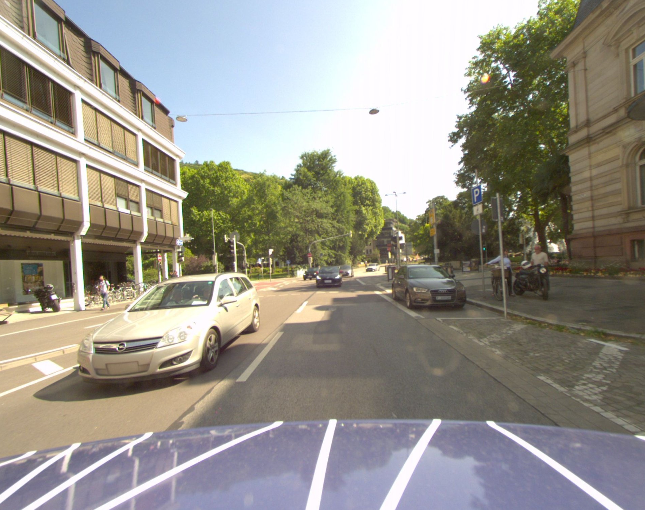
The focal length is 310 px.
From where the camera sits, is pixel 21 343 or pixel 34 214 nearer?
pixel 21 343

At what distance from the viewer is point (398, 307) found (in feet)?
35.9

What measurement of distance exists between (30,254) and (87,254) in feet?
10.9

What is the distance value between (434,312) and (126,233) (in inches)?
696

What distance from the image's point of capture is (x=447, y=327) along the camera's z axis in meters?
7.30

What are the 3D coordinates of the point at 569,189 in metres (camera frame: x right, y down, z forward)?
(14.11, -3.69, 17.10)

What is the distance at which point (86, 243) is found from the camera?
1614cm

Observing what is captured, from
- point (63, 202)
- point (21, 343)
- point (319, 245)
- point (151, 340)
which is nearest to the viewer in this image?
point (151, 340)

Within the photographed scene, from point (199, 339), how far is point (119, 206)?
58.1 feet

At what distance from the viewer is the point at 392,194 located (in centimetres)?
4898

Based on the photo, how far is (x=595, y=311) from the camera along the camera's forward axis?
7359 millimetres

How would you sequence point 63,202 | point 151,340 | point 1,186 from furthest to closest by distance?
point 63,202 → point 1,186 → point 151,340

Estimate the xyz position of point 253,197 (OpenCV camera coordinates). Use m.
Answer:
(-16.34, -13.70, 75.53)

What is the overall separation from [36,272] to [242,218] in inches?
2502

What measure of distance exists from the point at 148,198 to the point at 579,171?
25.3m

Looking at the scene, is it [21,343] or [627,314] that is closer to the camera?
[627,314]

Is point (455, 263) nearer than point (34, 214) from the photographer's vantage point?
No

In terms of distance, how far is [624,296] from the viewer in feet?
29.3

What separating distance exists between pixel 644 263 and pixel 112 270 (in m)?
32.5

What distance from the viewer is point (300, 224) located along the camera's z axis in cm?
6166

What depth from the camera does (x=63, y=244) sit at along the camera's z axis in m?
17.7

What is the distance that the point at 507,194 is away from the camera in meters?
32.1

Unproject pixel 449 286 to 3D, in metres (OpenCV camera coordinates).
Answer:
(3.88, 0.97, 9.18)
